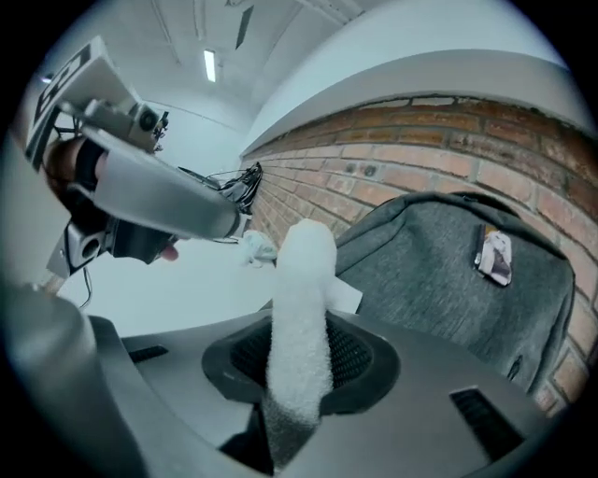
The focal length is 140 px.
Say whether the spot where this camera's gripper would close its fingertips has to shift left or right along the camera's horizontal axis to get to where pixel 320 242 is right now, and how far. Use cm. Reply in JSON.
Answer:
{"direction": "right", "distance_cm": 2.2}

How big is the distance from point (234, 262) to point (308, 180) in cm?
41.4

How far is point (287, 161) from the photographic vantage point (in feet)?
2.44

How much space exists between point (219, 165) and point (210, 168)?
236 mm

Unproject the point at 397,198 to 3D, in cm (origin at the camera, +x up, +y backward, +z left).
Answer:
(6.5, -18.4, -14.5)

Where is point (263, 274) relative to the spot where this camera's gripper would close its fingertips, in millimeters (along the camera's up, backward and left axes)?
(-68, -378, 127)

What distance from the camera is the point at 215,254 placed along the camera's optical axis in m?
0.45

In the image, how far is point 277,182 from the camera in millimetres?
787

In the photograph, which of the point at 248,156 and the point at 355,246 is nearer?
the point at 355,246

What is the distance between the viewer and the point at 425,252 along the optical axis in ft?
0.37

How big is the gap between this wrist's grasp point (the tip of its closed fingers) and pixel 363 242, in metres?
0.12

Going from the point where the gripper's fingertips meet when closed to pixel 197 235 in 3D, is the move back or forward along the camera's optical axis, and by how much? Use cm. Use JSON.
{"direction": "back", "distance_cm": 4.2}

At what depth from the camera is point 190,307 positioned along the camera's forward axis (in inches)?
9.74

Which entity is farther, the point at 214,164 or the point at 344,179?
the point at 214,164

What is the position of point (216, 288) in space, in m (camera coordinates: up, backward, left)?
(-0.129, -0.333, 0.228)

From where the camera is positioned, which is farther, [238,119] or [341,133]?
[238,119]

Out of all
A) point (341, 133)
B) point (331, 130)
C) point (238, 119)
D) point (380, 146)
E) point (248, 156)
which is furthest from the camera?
point (238, 119)

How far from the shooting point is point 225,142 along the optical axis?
2976mm

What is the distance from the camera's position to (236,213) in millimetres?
76

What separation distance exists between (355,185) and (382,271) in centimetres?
28.3

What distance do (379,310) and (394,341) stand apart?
5.5 centimetres

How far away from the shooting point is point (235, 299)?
1.100ft

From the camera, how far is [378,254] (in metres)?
0.14

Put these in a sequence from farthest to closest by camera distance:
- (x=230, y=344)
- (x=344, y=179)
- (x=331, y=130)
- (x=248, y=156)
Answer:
(x=248, y=156) → (x=331, y=130) → (x=344, y=179) → (x=230, y=344)

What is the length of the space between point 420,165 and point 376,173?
0.10m

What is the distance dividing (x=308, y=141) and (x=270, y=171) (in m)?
0.45

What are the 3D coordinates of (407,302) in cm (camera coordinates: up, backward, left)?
(-5.2, -9.5, -8.9)
